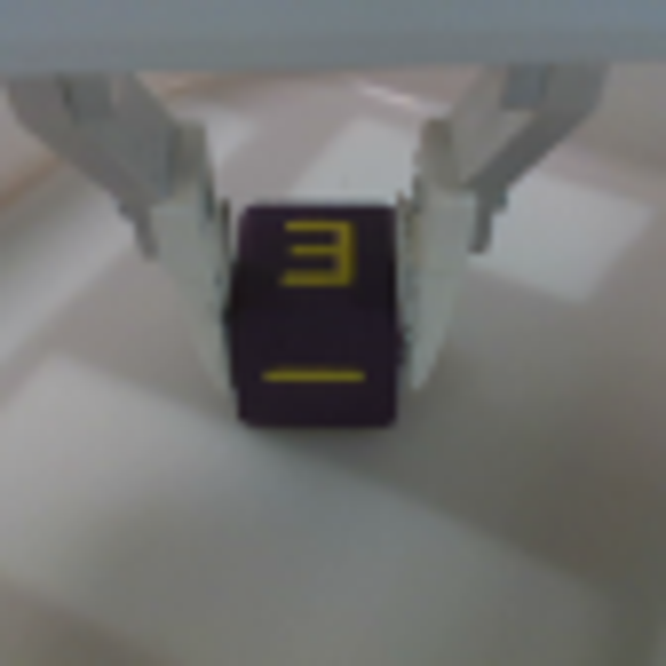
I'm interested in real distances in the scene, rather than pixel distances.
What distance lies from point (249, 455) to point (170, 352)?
3.7 cm

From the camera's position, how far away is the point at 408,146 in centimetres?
26.6

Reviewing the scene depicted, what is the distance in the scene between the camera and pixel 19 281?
0.721 feet

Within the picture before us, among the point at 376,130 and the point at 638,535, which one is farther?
the point at 376,130

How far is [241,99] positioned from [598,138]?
0.385 feet

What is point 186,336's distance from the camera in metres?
0.205

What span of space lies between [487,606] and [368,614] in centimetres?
2.2

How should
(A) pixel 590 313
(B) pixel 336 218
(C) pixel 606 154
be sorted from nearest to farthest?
(B) pixel 336 218, (A) pixel 590 313, (C) pixel 606 154

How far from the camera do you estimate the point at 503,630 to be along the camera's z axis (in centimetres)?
15.4

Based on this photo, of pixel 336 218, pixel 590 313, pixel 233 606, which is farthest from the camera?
pixel 590 313

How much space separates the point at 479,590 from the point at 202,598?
0.172 ft

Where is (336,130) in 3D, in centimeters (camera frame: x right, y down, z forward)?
(-0.1, -6.6, 27.1)

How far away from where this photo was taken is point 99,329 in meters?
0.208

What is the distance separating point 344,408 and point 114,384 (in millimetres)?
55

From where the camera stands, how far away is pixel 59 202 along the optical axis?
0.798 ft

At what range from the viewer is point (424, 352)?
6.98 inches

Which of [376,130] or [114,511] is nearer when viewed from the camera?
[114,511]

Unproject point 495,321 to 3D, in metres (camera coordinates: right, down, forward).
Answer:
(0.039, -0.003, 0.210)

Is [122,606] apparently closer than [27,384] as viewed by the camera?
Yes

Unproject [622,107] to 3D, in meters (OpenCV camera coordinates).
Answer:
(0.089, -0.072, 0.265)

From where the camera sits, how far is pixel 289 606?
157 millimetres

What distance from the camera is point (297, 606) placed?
0.515 ft

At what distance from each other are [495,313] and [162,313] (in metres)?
0.084
